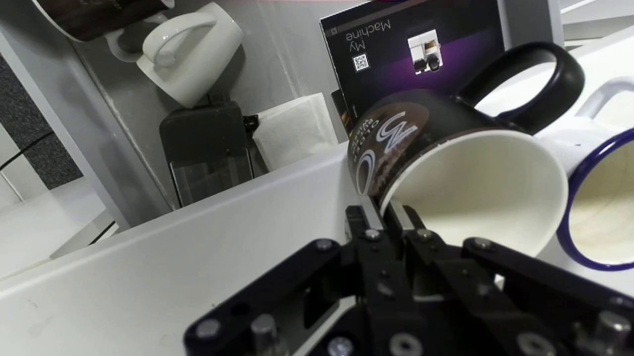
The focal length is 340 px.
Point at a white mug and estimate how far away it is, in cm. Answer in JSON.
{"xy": [192, 43], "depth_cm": 33.8}
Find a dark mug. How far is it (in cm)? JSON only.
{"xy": [408, 140], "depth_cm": 15.9}
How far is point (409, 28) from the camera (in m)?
0.41
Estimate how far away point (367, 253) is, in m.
0.11
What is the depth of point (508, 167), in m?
0.18
